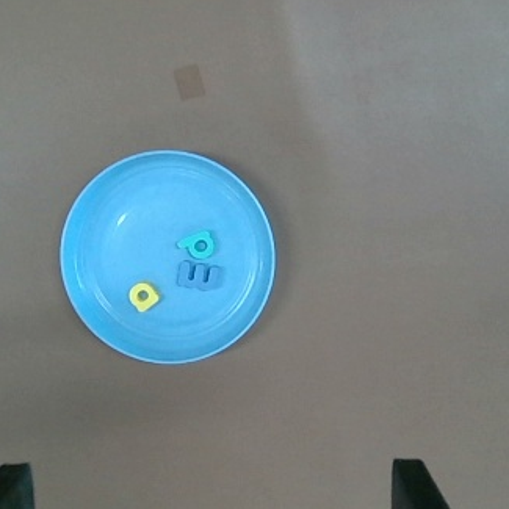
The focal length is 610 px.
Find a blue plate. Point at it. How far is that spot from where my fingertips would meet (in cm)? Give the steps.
Where the fingertips would meet: at (215, 472), depth ≈ 16.4 cm
Blue plate: at (157, 201), depth ≈ 57.0 cm
Ahead = object depth − fingertip depth = 57.0 − 16.4 = 40.6 cm
Right of the fingertips ≈ -8.0 cm
Down from the fingertips ≈ -10.2 cm
Straight-line distance = √(ahead² + right² + down²) = √(40.6² + (-8.0)² + (-10.2)²) = 42.6 cm
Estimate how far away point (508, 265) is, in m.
0.578
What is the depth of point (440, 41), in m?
0.556
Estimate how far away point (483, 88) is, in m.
0.560
